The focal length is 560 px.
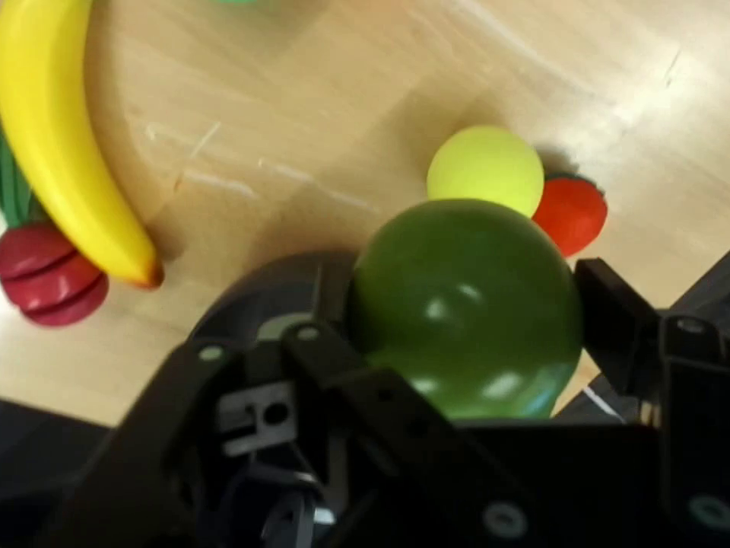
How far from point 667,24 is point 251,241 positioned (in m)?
0.258

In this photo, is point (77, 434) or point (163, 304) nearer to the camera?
point (163, 304)

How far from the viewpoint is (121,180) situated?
0.327 m

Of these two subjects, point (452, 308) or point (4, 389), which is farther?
point (4, 389)

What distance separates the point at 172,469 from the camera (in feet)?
0.284

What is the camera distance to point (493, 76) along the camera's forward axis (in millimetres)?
296

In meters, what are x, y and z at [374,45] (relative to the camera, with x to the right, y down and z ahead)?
(0.005, -0.118, 0.288)

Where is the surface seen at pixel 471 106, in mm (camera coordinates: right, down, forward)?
(58, -91, 304)

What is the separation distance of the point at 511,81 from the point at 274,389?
0.246m

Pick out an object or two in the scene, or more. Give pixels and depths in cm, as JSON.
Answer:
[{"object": "yellow ball", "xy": [486, 167], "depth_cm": 27.1}, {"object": "strawberry", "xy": [571, 215], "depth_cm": 30.0}]

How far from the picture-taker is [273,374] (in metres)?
0.113

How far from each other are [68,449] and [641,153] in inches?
46.70

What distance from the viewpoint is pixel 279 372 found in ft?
0.373

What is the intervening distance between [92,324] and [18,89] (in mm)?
174

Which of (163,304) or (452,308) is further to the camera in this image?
(163,304)

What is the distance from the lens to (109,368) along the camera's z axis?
1.311 feet

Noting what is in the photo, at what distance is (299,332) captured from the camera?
11.8 cm

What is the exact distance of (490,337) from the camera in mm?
134
